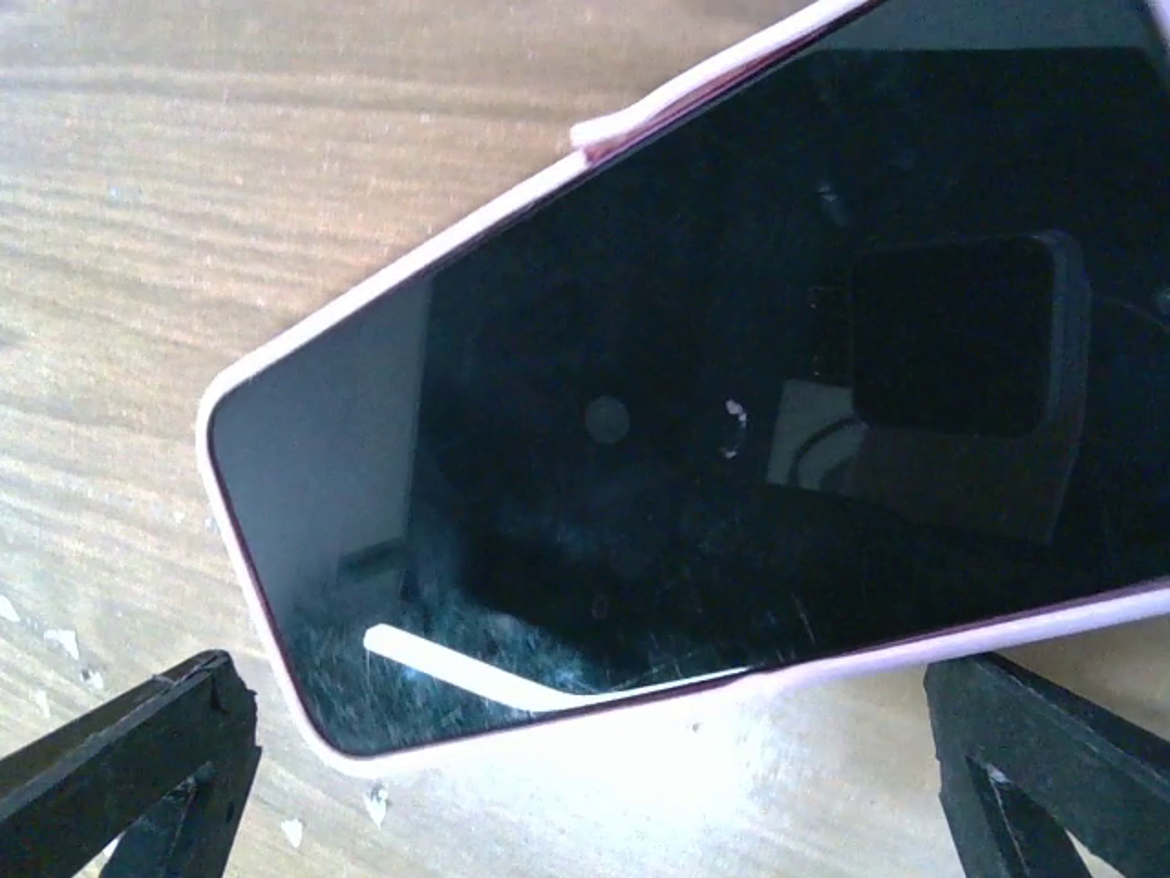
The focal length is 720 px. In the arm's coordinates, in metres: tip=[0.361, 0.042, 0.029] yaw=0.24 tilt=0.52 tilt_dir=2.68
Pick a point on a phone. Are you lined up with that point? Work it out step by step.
Phone: pixel (787, 388)
Going straight down, the gripper lands at: (618, 658)
Offset right in the picture ≈ 0.023 m
Offset up in the picture ≈ 0.040 m
Picture right, in the arm's axes = (cos(yaw), sin(yaw)) = (cos(0.24), sin(0.24)) = (0.971, 0.238)
Picture up, in the arm's axes = (-sin(yaw), cos(yaw)) = (-0.238, 0.971)
Move = offset right × picture right + offset up × picture up = 0.023 × (0.971, 0.238) + 0.040 × (-0.238, 0.971) = (0.013, 0.044) m
New position = tip + move = (0.361, 0.042) + (0.013, 0.044) = (0.374, 0.086) m
Distance to move = √(0.013² + 0.044²) = 0.046 m
Lined up (within 0.02 m)? 0.046 ≥ 0.02, so no
